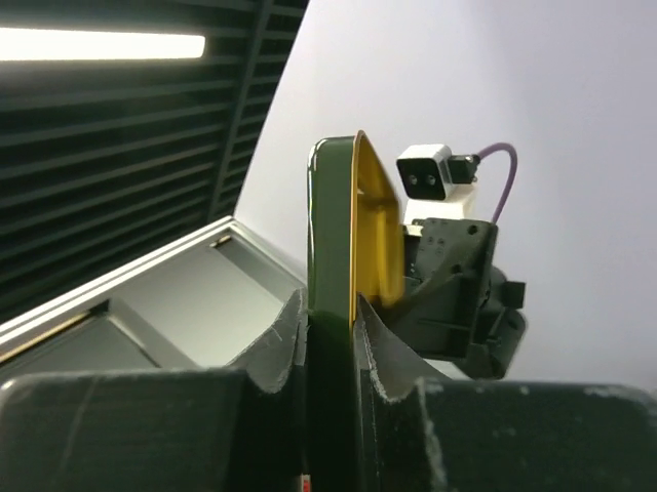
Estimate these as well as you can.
Q1. For this image, is the camera closer to pixel column 509, row 440 or not, when compared with pixel column 389, row 320?
A1. Yes.

Q2. Checking: how far is pixel column 514, row 345 from my camera right now? Report lengths in millimeters. Roughly is fine. Number only.
A2. 412

Q3. distance camera pixel column 126, row 304
Report lengths in millimeters. Roughly is fine. Number only.
A3. 2847

Q4. Distance, pixel column 514, row 345 to pixel column 466, row 107? Report lengths in millimeters. Roughly is fine. Number only.
A4. 411

Q5. Which is the more distant of pixel column 273, row 69 and pixel column 112, row 232?
A5. pixel column 273, row 69

Q6. How far from pixel column 509, row 440 is pixel column 389, row 320? Report lengths in millimeters. Roughly is fine. Number only.
A6. 223

Q7. the camera and pixel column 466, row 107 more than 900 mm apart?
A7. No.

